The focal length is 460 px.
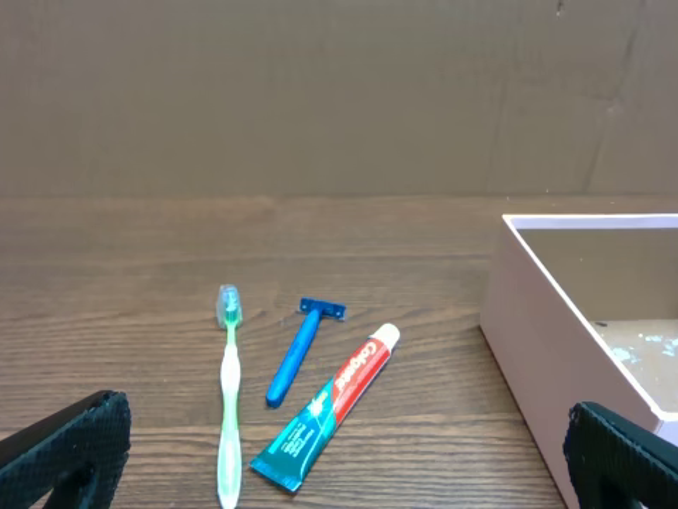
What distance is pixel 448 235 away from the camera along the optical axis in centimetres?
52.4

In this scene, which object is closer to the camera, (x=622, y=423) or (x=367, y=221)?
(x=622, y=423)

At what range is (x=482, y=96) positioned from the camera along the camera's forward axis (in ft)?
1.816

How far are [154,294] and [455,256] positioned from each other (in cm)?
30.1

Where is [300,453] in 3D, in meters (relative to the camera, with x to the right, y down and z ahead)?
(-0.023, 0.116, 0.267)

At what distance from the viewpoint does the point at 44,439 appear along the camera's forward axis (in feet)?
0.233

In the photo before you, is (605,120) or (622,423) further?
(605,120)

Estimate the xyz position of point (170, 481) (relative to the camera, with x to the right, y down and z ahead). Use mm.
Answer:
(-97, 130, 263)

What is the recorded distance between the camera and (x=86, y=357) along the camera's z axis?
1.145 ft

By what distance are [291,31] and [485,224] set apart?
31.2 cm

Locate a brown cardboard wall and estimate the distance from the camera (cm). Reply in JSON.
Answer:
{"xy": [315, 85], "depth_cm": 53.6}

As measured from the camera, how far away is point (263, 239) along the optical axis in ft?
1.677

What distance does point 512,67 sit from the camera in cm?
53.6

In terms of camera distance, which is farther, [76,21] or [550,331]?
[76,21]

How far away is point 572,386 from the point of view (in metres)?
0.241

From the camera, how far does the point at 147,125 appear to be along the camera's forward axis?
0.552 m

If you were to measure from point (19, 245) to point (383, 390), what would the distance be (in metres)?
0.425

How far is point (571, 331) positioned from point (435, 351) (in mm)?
133
